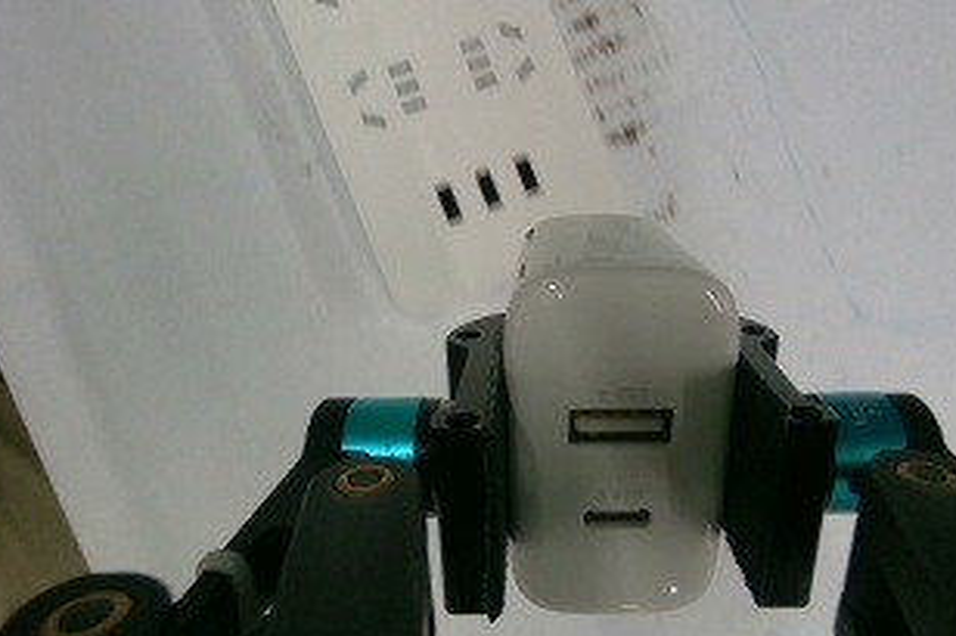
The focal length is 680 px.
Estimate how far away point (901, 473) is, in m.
0.073
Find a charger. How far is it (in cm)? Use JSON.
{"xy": [619, 327], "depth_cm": 8.9}
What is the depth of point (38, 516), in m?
0.334
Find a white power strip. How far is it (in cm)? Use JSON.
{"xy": [460, 131], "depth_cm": 22.4}
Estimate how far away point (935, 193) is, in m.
0.281
